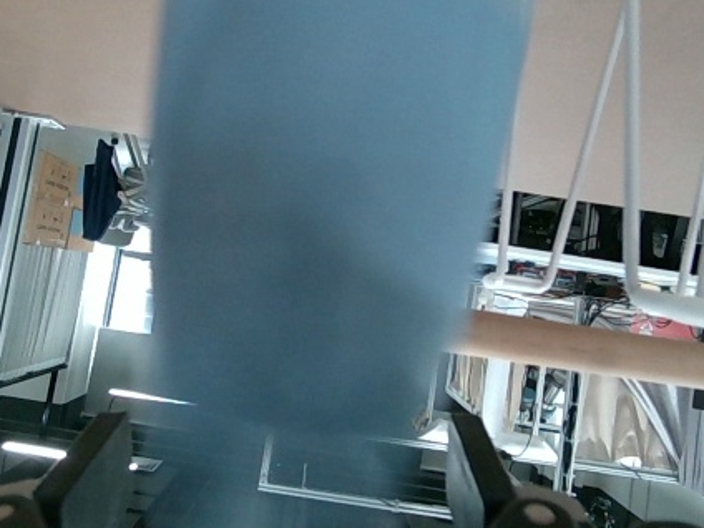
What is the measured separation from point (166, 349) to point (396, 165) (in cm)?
6.4

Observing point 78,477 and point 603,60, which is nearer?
point 78,477

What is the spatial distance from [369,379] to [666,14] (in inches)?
11.32

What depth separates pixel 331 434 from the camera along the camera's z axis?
14.8cm

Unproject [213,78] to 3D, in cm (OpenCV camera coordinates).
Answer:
(-2.7, -3.6, 12.2)

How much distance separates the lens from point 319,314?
0.14 m

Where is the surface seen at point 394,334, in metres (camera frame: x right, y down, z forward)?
(0.009, 0.015, 0.142)

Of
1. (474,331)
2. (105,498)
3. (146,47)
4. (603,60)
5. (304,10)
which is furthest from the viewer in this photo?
(146,47)

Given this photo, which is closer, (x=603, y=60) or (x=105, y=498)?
(x=105, y=498)

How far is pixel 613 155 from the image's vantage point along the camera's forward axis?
61.8 centimetres

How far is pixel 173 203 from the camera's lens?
0.13 m

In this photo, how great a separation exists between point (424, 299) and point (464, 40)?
0.178 feet

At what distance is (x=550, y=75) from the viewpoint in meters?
0.43

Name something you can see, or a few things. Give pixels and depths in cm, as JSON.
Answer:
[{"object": "cup", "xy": [334, 211], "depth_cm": 13.0}]

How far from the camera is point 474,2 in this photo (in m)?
0.12

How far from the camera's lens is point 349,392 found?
145 mm

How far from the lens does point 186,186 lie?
130 mm

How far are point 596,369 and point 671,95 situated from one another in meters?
0.33
